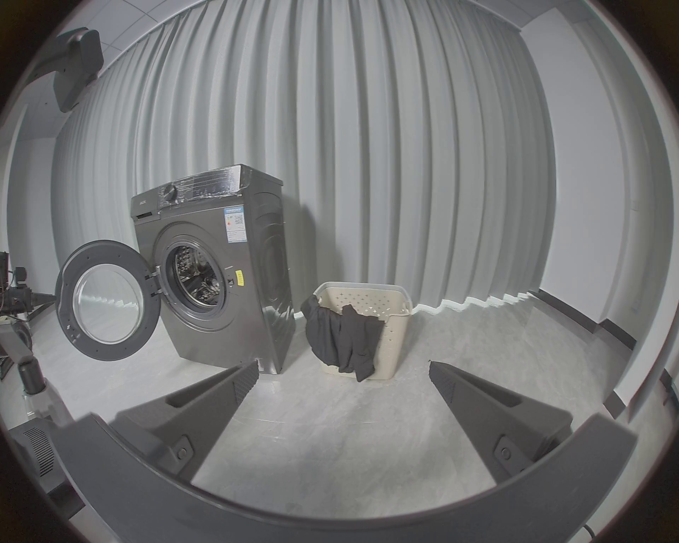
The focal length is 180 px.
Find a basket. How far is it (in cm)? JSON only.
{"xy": [387, 302], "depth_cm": 84.1}
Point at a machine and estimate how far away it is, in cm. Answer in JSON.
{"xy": [203, 238], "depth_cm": 53.9}
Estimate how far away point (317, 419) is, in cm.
55.3
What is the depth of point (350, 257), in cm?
113.5
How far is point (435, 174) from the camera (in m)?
0.98
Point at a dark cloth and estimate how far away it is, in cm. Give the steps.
Location: (345, 340)
Edge pixels: (306, 320), (375, 353)
Apparent size = sqrt((375 - 306)^2 + (353 - 320)^2) = 76 px
Physical size: about 26.8 cm
Depth = focal length * physical size / apparent size = 180 * 26.8 / 76 = 63.5 cm
